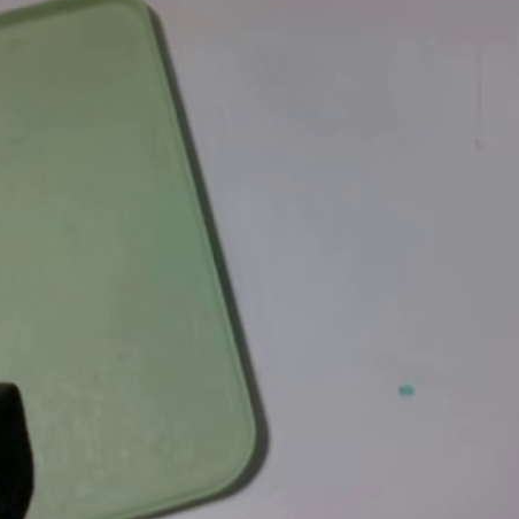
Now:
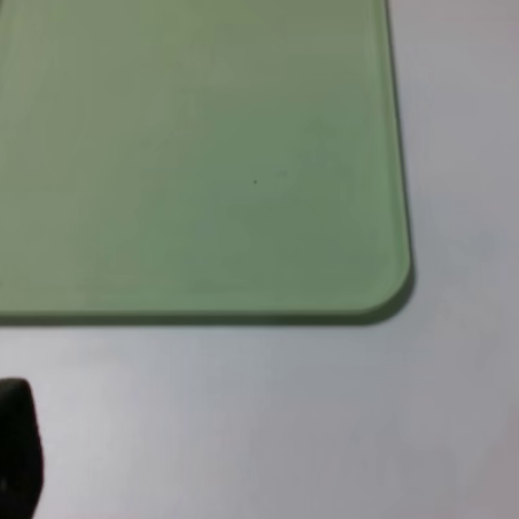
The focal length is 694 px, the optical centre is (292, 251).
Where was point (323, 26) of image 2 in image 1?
[125, 204]
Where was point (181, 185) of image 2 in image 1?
hidden
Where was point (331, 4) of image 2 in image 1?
[128, 175]
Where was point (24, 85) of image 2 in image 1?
out of view
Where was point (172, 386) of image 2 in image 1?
out of view
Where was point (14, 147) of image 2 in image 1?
out of view
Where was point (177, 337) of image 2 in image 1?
out of view
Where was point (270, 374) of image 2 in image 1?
out of view
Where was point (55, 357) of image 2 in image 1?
out of view
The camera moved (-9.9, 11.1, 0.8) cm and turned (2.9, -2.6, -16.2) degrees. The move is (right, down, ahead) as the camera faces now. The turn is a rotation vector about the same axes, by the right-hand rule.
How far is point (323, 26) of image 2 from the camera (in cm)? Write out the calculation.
Same point in image 1: (125, 204)
Lens distortion: small
Without the rotation = (125, 204) rotated by (-2.9, 2.6, 16.2) degrees = (173, 199)
Shift in y = 199 - 26 = 173 px
Pixels from centre = 199 - 251 = -52 px
Depth = (focal length * move down - pixels from centre * move ahead) / shift = (694 * 11.1 - (-52) * 0.8) / 173 = (7703.4 - (-41.6)) / 173 = 7745 / 173 = 44.8 cm
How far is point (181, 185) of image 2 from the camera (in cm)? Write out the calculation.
Same point in image 1: hidden, so can't triangulate
Depth by eye: about 39.4 cm
